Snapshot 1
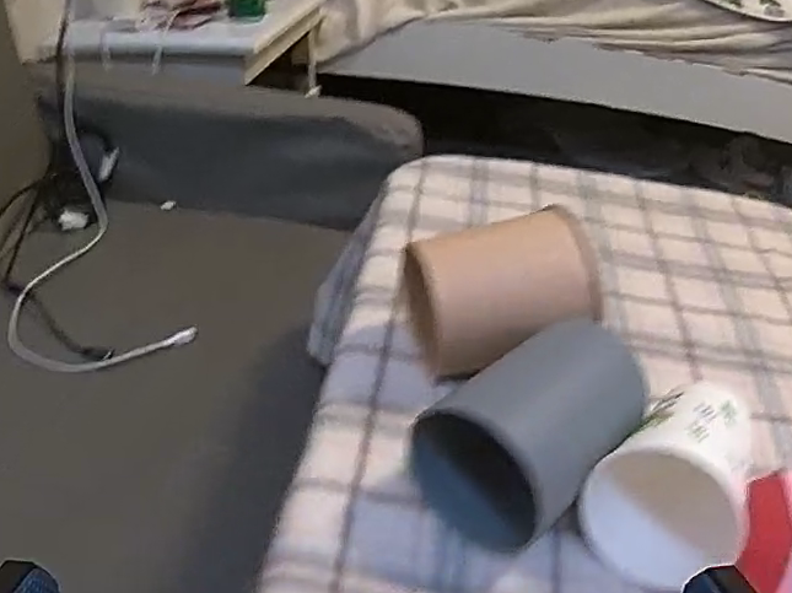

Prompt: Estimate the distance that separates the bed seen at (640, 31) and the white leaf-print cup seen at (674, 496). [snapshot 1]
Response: Approx. 143.2 cm.

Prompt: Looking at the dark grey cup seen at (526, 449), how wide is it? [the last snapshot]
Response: Approx. 6.4 cm.

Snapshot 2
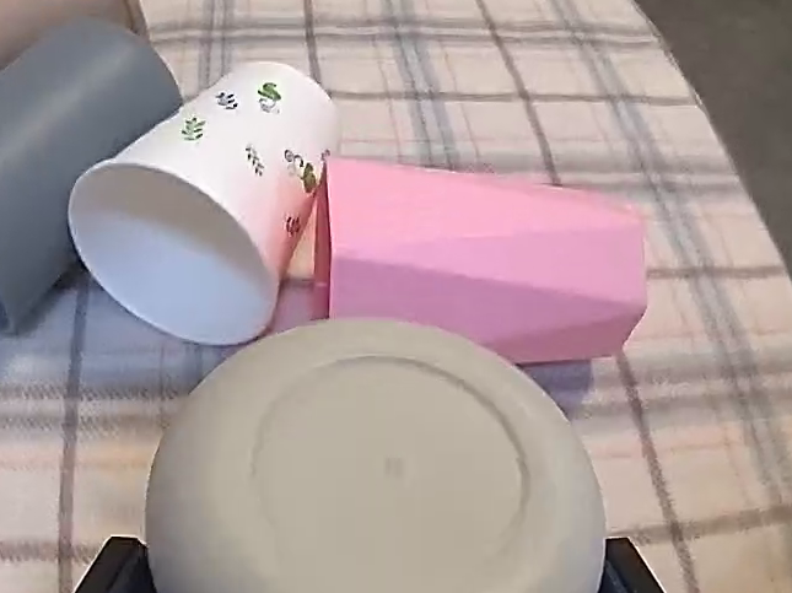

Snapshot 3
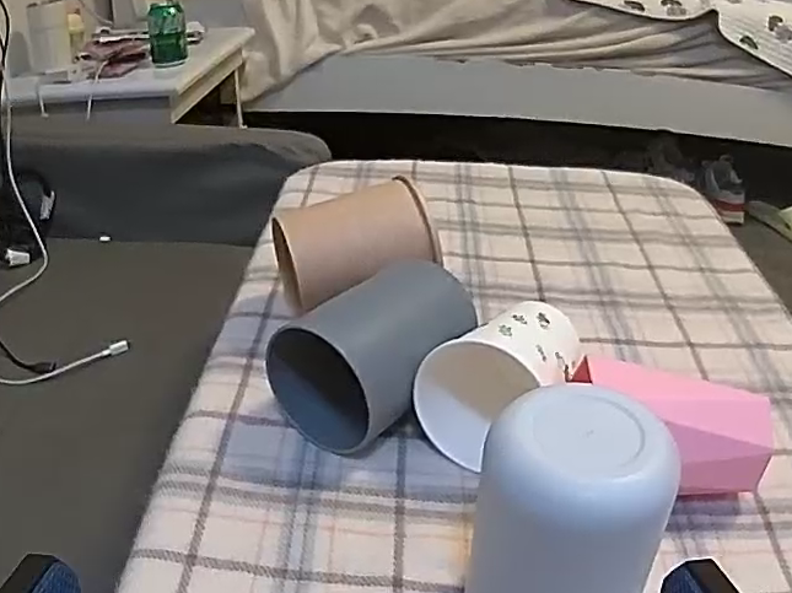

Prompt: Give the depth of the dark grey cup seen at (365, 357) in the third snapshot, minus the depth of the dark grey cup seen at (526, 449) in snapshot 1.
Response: 7.1 cm.

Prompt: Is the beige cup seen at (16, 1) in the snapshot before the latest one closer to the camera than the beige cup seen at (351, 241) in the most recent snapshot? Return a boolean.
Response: True

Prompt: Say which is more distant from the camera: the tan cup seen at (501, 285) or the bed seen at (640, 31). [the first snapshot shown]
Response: The bed.

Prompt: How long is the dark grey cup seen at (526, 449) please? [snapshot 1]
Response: Approx. 11.7 cm.

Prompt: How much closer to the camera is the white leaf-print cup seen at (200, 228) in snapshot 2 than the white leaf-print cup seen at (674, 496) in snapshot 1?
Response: 7.6 cm.

